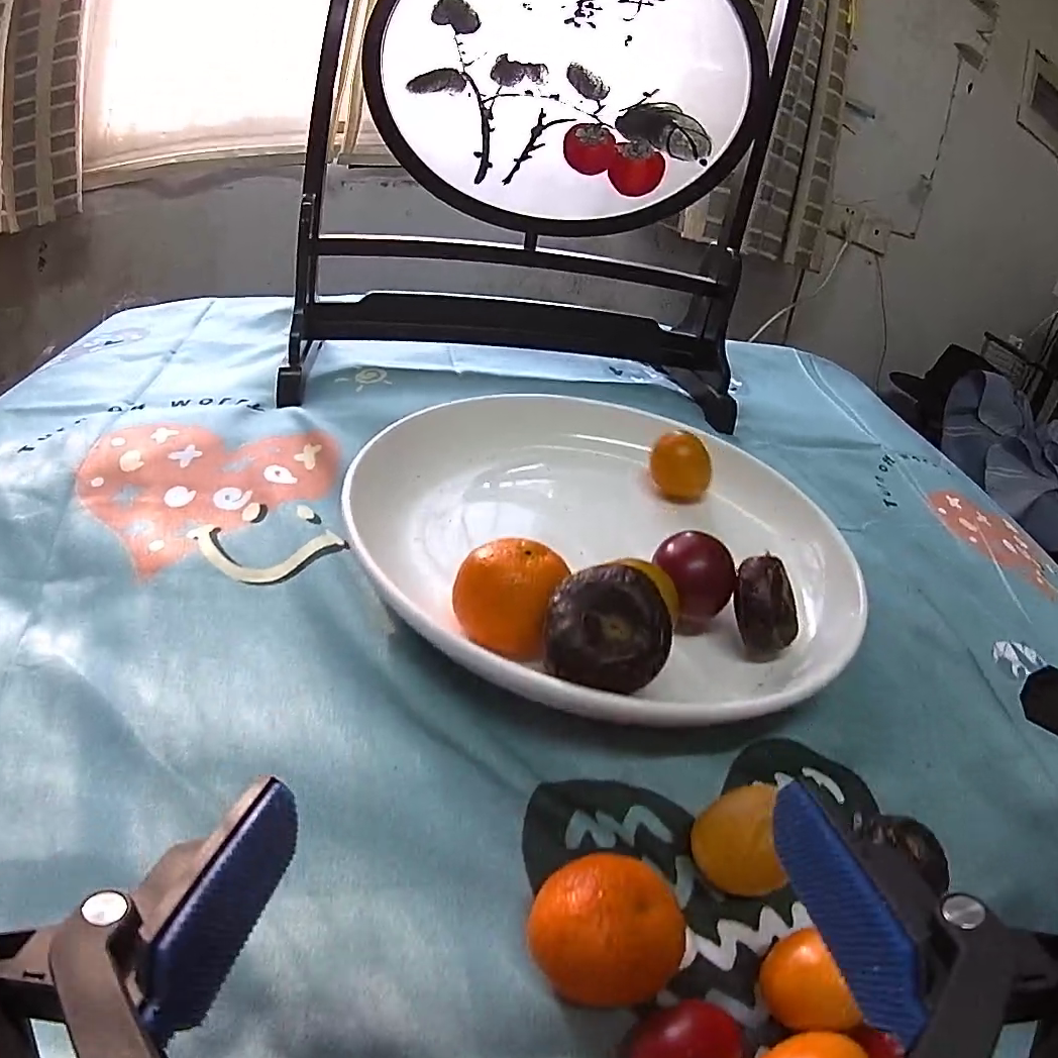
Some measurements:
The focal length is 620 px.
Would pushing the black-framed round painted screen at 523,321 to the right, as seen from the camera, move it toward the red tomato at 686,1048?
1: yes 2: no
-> 1
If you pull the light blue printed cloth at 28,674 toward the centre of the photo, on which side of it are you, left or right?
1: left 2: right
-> 2
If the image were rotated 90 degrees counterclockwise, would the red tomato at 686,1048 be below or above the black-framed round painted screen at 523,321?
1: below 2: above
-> 2
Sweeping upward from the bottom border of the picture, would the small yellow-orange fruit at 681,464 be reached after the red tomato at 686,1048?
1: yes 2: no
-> 1
